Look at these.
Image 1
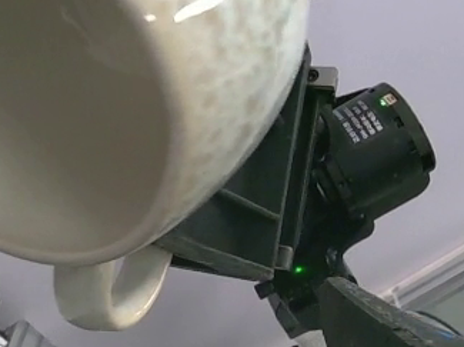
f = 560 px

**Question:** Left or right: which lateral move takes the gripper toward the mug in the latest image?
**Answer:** left

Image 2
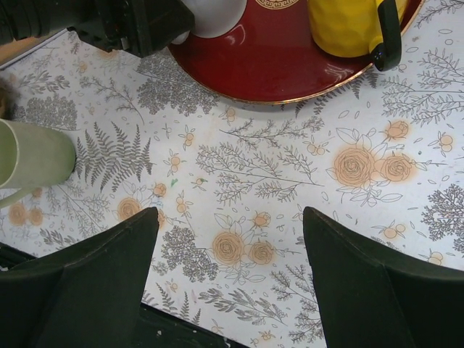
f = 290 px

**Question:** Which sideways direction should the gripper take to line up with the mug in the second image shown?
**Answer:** right

